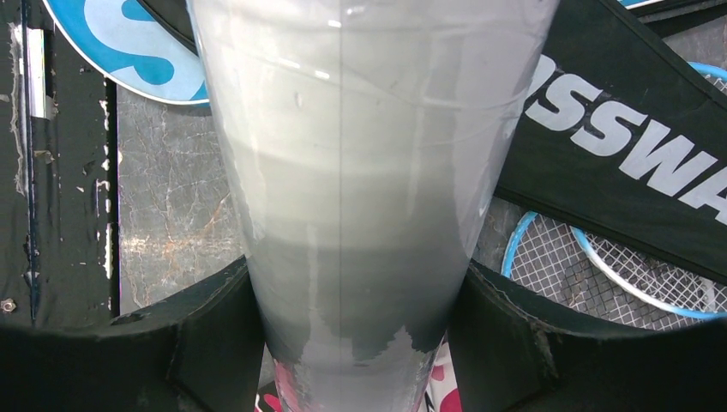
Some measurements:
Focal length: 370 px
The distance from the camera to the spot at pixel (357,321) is 8.8 centimeters.
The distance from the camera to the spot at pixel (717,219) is 29.7 centimeters.
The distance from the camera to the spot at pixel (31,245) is 30.3 centimeters.
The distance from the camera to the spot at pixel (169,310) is 8.1 centimeters.
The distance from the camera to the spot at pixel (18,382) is 4.0 centimeters.
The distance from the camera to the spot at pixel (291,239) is 7.4 centimeters.
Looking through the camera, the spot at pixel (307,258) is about 7.6 centimeters away.
